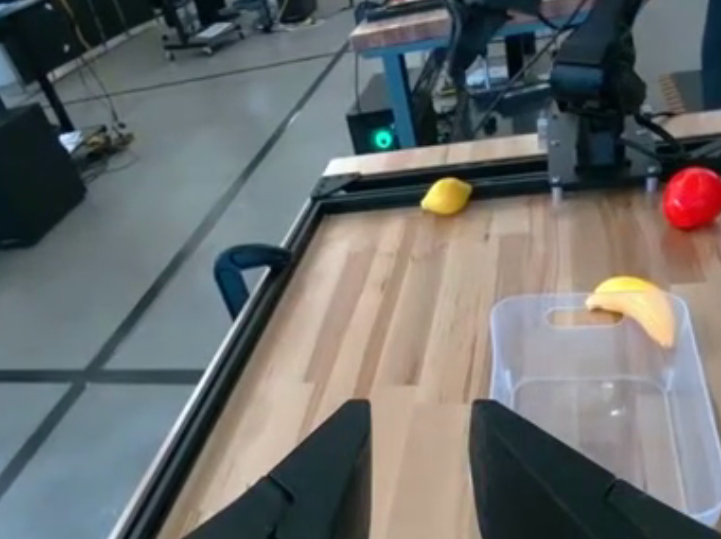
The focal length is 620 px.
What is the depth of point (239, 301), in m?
0.758
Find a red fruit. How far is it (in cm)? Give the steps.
Pixel: (697, 190)
Edge pixels: (695, 167), (695, 227)
Apparent size = 227 − 167 = 60 px
True size ≈ 6.2 cm
Depth = focal length × true size / apparent size = 620 × 6.2 / 60 = 64.1 cm
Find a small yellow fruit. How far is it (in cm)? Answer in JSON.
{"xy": [449, 195], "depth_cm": 77.7}
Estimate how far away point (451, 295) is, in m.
0.659
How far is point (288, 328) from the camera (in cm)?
68.1
